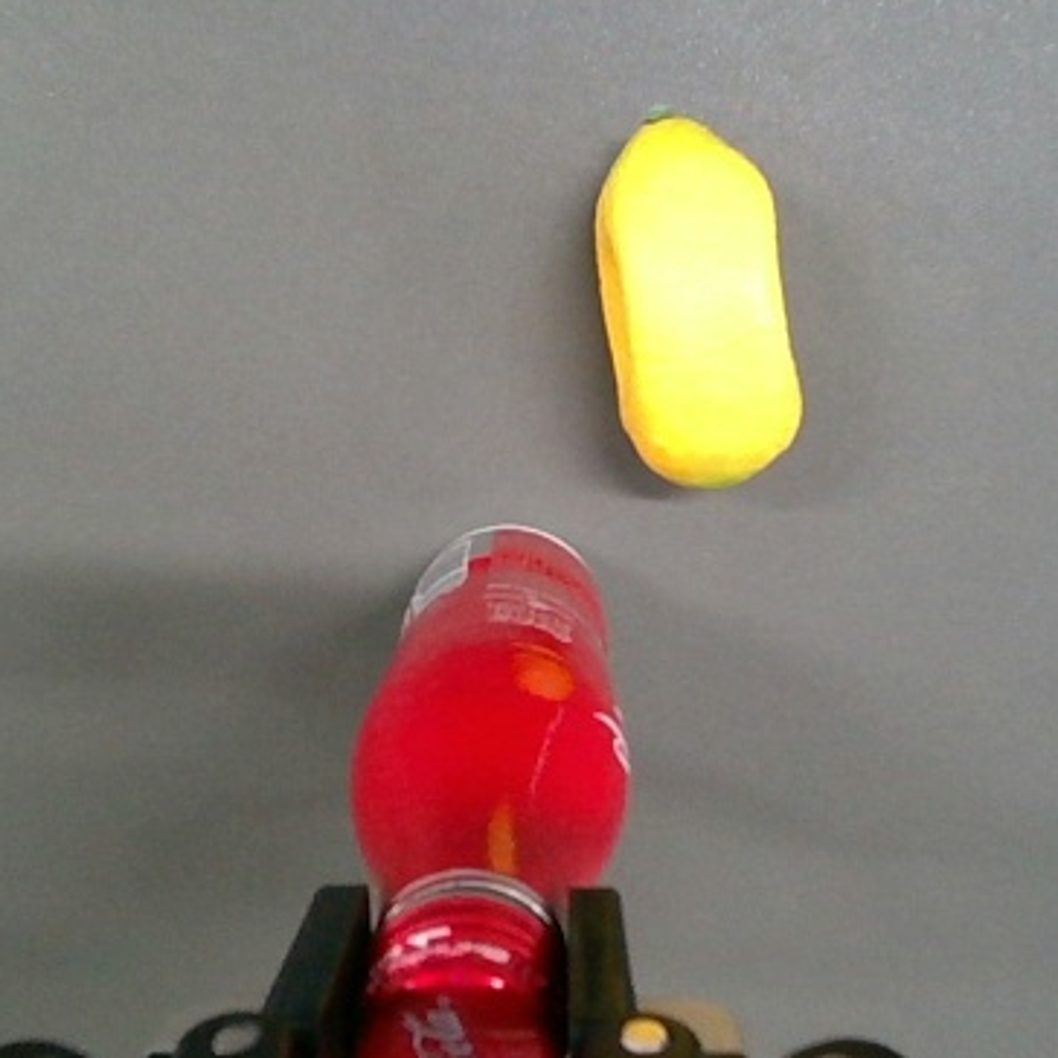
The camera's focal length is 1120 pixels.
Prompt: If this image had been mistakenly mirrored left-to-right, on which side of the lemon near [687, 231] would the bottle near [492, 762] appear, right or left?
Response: right

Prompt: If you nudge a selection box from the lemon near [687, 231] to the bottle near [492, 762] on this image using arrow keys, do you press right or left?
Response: left

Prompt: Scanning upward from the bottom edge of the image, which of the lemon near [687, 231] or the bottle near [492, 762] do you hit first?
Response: the bottle

